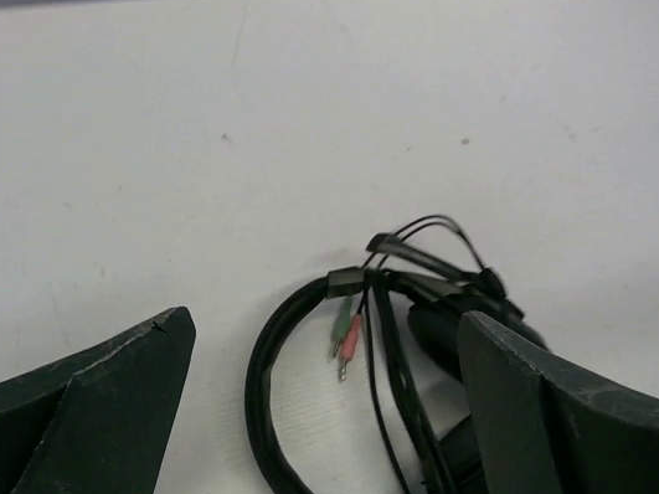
[INFO] real distance the point at column 467, row 24 to the point at column 194, row 236 (inches): 16
[INFO] the point at column 467, row 24 observed depth (inches): 22
[INFO] 3D distance between the point at column 297, row 489 and the point at column 65, row 328 (inches): 7
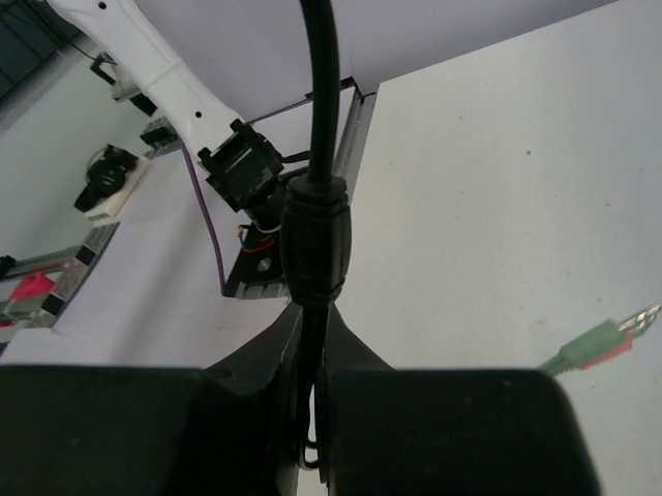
[INFO] real distance the point at column 29, row 157 to the point at column 77, row 69 (inches): 24
[INFO] the point at column 77, row 69 observed depth (inches): 89
[INFO] 3D distance between the point at column 252, row 292 and the point at column 31, row 103 (inches): 90
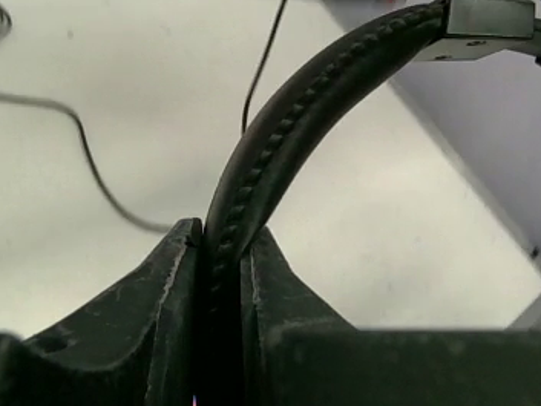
[INFO] real distance the point at column 195, row 51 to the point at column 483, row 144 (inches): 16
[INFO] the point at column 255, row 301 observed depth (inches): 4
[INFO] 3D distance between the point at column 255, row 301 and the point at column 261, row 71 (inches): 24
